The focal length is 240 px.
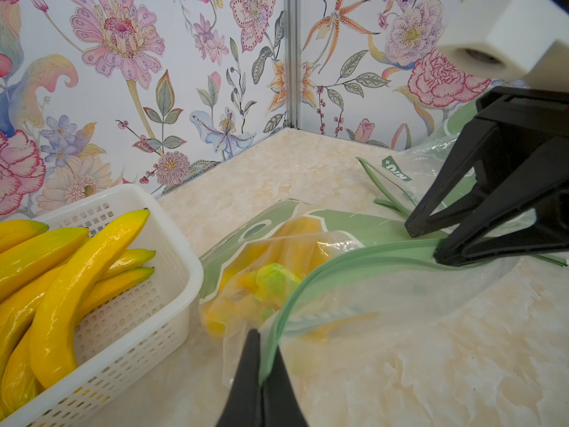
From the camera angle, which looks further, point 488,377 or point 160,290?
point 160,290

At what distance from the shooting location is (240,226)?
43.2 cm

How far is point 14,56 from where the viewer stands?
11.73 inches

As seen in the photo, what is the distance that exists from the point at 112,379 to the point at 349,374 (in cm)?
22.8

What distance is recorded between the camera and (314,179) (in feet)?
1.787

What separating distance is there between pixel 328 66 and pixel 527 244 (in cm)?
70.0

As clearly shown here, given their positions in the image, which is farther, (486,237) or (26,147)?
(26,147)

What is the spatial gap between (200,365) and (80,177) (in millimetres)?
390

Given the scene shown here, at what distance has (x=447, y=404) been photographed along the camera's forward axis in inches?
9.47

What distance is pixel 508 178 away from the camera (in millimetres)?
137

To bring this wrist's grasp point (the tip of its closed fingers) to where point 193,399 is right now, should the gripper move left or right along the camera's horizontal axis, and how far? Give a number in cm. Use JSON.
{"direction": "left", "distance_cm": 8.4}

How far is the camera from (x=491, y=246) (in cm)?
15.0

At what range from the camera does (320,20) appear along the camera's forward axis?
2.168 ft

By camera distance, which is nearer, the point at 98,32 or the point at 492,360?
the point at 492,360

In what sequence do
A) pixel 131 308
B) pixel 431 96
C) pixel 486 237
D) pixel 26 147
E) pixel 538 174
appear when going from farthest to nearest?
pixel 431 96 > pixel 26 147 > pixel 131 308 > pixel 486 237 > pixel 538 174

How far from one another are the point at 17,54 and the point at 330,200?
0.537 m

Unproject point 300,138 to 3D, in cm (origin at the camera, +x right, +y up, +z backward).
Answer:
(4.4, 21.0, -71.7)

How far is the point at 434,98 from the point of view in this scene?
601mm

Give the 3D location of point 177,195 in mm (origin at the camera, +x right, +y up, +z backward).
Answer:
(-243, 39, -518)

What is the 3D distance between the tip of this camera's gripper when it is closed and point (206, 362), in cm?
21.4

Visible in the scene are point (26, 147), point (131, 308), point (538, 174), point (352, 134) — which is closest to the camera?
point (538, 174)

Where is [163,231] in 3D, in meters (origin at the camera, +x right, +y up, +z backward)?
(-0.146, -0.020, -0.275)

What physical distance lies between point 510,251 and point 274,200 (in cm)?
37.2

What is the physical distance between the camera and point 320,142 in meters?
0.687

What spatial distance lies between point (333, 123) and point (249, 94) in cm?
28.5

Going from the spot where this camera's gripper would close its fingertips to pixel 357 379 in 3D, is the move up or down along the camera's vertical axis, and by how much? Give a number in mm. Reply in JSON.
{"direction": "down", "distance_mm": 109}

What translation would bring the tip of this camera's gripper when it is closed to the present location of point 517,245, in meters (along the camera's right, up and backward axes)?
(0.139, 0.032, -0.052)
